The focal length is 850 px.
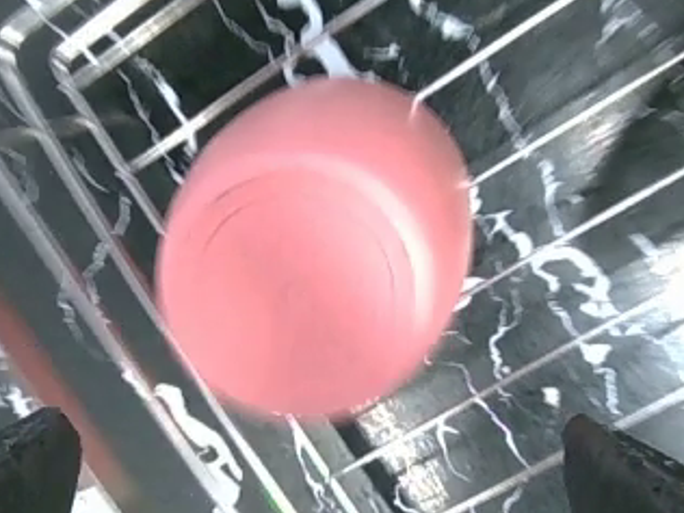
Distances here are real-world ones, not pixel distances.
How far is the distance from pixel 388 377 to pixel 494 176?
137mm

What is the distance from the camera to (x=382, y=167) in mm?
156

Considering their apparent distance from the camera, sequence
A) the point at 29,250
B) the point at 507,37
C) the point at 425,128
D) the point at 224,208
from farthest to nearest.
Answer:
the point at 29,250
the point at 507,37
the point at 425,128
the point at 224,208

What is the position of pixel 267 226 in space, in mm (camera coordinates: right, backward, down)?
(-13, -153, -5)

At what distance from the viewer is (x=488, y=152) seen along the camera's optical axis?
0.28m

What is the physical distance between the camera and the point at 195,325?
0.16 meters

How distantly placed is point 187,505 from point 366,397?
6.99 inches

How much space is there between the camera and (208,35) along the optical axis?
0.923 ft

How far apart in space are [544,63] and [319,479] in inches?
6.41

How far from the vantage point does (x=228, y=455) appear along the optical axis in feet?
1.00

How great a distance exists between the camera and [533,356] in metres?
0.29

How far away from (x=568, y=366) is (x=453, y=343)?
0.04 metres

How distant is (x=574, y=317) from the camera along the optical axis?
0.28 meters

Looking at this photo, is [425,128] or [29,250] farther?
[29,250]

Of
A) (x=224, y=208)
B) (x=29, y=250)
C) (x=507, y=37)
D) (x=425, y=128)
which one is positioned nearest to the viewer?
(x=224, y=208)

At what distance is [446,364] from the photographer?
0.959 ft

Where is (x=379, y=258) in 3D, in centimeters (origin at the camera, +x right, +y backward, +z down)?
(0.7, -15.3, 0.1)

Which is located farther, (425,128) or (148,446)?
(148,446)

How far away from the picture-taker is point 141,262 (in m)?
0.30

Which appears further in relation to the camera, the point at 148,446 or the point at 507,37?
the point at 148,446

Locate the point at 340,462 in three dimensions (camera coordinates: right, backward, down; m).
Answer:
(0.000, -0.302, 0.075)

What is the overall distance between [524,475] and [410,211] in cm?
17.5

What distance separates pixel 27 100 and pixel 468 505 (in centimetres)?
21.0
